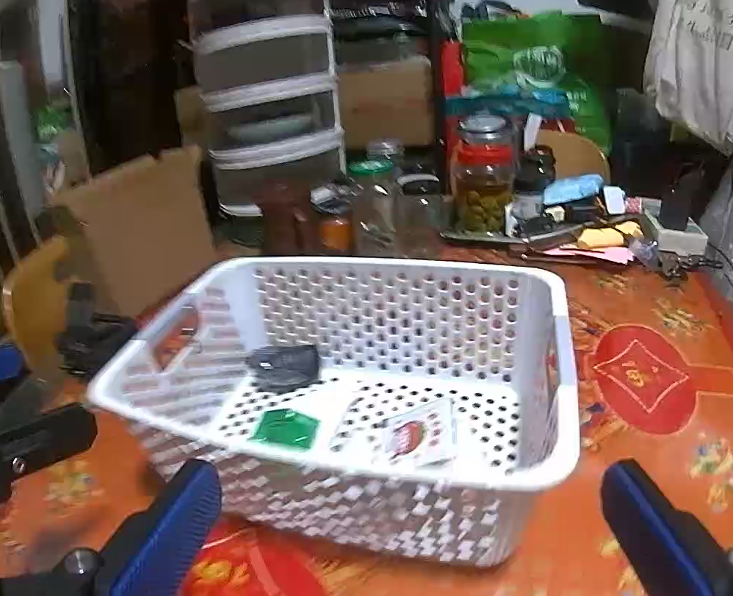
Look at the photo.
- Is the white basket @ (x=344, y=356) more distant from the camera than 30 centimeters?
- Yes.
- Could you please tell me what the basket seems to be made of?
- White plastic
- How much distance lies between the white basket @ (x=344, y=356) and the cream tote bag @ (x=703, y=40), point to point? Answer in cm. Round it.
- 80 centimeters.
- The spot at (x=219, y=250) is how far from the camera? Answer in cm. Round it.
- 76 centimeters.
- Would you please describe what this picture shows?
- A white perforated basket holding a few small items sits on a patterned orange-red tablecloth, with jars, drawers and assorted clutter behind it and gripper fingers at the lower edges.
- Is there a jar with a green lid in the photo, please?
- Yes, there is a jar with a green lid behind the basket.
